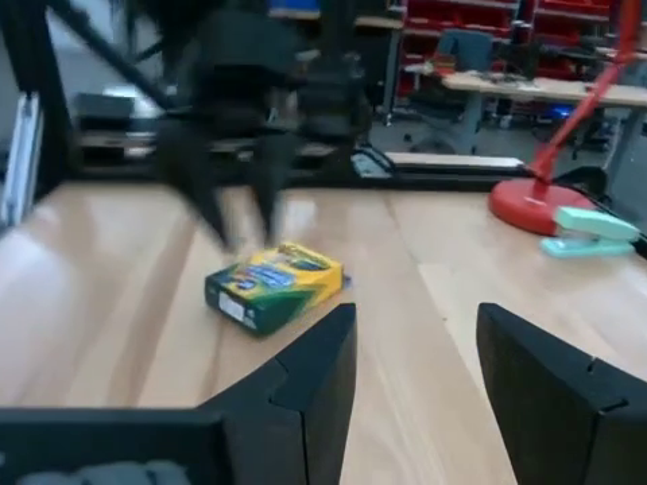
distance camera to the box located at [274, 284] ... 14.1 in
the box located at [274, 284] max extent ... 4.2 in
